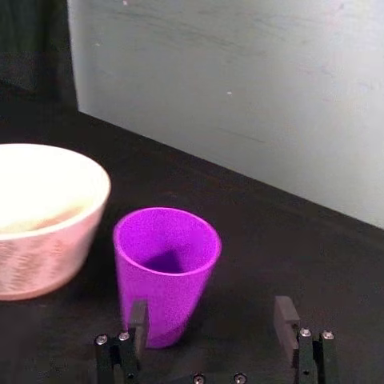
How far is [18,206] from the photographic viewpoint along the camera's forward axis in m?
0.289

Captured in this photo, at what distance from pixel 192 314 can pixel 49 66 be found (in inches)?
31.44

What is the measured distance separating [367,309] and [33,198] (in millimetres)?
326

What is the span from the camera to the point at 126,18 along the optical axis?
78.4 centimetres

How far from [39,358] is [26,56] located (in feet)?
2.726

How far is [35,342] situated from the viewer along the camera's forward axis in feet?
0.705

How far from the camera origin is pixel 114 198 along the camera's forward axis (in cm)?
36.9

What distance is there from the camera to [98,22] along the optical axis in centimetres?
82.5

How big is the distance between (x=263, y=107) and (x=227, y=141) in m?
0.124

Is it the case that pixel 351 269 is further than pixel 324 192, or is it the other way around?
pixel 324 192

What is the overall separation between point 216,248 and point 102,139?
363 millimetres

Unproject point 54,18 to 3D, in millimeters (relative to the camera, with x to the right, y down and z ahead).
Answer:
(-338, -427, 767)

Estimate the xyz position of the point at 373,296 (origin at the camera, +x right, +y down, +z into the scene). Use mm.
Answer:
(173, 101, 300)

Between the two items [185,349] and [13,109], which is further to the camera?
[13,109]

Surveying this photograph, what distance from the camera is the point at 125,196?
374mm

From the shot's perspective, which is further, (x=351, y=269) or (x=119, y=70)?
(x=119, y=70)

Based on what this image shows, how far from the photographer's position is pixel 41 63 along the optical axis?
820 millimetres

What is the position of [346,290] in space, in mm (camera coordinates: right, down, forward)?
(149, 95, 303)

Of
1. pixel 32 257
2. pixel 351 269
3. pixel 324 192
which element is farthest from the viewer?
pixel 324 192

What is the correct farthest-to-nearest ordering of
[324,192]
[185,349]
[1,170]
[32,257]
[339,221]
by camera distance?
[324,192], [339,221], [1,170], [185,349], [32,257]

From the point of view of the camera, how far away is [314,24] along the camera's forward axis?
0.603 meters

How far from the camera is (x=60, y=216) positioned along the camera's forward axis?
0.295 m

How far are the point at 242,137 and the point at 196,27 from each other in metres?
0.272
